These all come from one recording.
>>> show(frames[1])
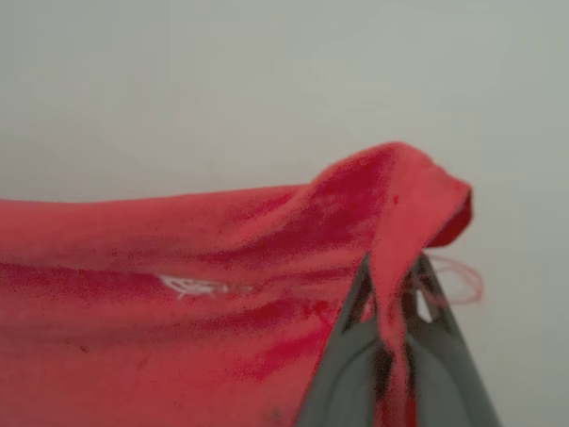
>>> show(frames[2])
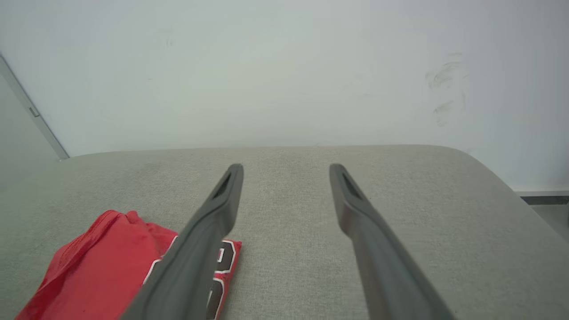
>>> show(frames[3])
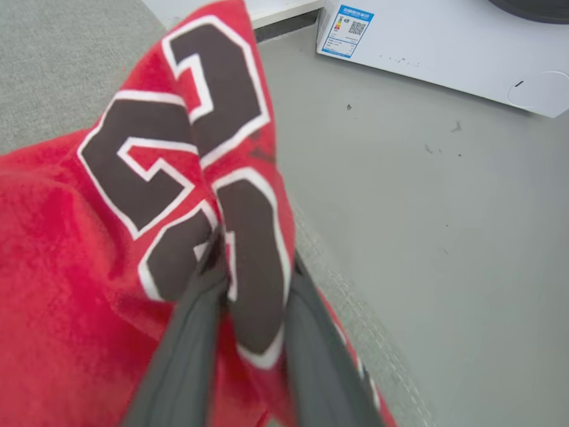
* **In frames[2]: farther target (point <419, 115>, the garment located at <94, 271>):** Point <419, 115>
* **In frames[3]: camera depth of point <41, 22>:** 18.2 cm
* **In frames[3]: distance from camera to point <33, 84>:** 15.7 cm
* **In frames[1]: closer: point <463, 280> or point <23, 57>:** Point <463, 280>
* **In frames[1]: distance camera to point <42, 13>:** 30.7 cm
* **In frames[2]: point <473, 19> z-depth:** 49.1 cm
